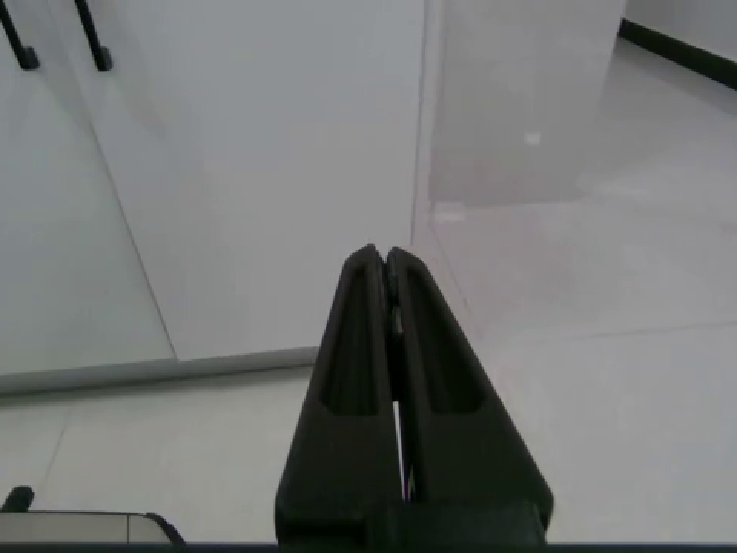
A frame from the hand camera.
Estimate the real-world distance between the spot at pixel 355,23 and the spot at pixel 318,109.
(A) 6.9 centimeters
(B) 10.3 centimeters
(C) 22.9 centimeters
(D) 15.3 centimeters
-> (B) 10.3 centimeters
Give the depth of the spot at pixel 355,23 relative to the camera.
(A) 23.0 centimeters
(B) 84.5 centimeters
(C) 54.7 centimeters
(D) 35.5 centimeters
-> (C) 54.7 centimeters
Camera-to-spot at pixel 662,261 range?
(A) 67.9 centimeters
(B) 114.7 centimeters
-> (B) 114.7 centimeters
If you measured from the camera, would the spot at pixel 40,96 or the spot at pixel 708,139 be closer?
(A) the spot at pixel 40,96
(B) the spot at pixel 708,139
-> (A) the spot at pixel 40,96
